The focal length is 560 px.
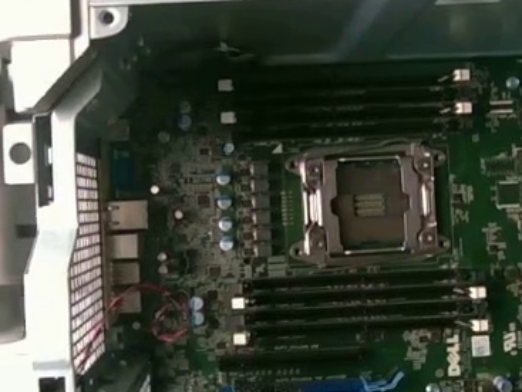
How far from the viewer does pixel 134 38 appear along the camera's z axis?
27.2cm

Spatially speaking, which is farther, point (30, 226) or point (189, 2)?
point (30, 226)

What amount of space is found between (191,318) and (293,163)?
0.119 metres

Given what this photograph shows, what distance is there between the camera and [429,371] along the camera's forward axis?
0.364 m

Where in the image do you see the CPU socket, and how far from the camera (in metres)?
(370, 205), 0.360 metres

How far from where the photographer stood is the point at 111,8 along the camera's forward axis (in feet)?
0.698

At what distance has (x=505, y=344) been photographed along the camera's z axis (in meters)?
0.365

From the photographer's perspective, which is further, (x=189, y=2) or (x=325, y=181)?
(x=325, y=181)

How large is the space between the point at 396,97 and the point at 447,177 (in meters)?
0.061

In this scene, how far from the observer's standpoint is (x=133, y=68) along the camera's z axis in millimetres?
288

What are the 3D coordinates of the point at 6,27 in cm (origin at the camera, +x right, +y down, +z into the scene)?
(-9.8, -6.5, 21.0)

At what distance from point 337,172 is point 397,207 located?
44mm

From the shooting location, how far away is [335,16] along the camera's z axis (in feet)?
0.900

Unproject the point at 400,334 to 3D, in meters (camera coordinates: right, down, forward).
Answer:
(0.089, 0.089, 0.363)

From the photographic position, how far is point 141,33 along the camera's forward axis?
0.850 feet

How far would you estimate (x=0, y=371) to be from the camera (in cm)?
37.0

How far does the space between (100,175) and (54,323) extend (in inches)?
5.19

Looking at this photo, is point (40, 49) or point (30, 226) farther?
point (30, 226)
